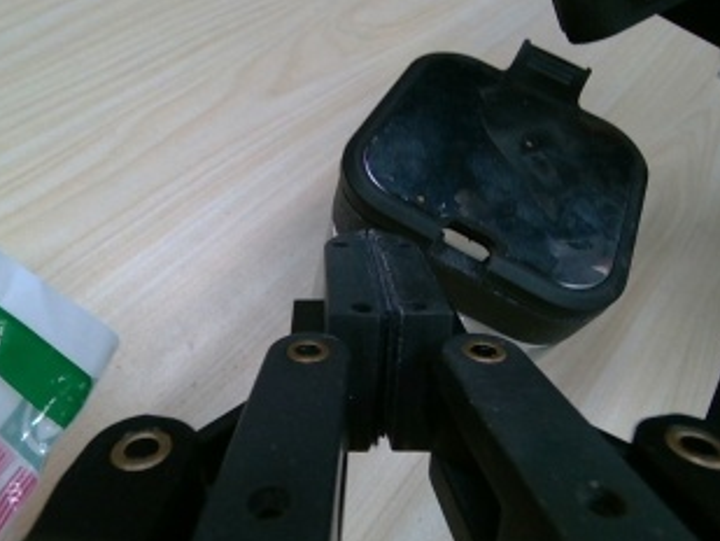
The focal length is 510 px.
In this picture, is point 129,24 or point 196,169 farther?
point 129,24

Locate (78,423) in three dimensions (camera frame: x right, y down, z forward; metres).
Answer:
(-0.092, 0.050, 0.159)

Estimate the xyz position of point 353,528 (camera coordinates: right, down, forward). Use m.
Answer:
(-0.002, 0.083, 0.161)

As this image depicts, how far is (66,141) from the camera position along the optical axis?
217mm

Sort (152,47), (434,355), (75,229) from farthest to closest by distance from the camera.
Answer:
(152,47)
(75,229)
(434,355)

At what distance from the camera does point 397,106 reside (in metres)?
0.136

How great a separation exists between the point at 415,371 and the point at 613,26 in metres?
0.117

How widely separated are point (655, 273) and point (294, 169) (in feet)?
0.590

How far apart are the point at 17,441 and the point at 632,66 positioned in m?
0.397

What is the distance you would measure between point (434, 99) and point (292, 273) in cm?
9.4

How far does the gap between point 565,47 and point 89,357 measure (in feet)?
1.151

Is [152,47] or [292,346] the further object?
[152,47]

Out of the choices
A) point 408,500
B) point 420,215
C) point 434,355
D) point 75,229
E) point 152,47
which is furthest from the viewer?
point 152,47

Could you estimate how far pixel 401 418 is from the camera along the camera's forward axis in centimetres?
8.5

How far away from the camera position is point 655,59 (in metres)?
0.362

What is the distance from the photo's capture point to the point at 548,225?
124 mm

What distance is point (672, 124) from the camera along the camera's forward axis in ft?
1.057

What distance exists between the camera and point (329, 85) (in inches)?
10.81

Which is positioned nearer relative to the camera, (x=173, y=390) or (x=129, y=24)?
(x=173, y=390)

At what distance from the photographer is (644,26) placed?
0.386 metres

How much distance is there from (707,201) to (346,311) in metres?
0.287

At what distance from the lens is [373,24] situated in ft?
1.034

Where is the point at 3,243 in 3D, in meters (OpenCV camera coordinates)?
(-0.136, -0.010, 0.185)
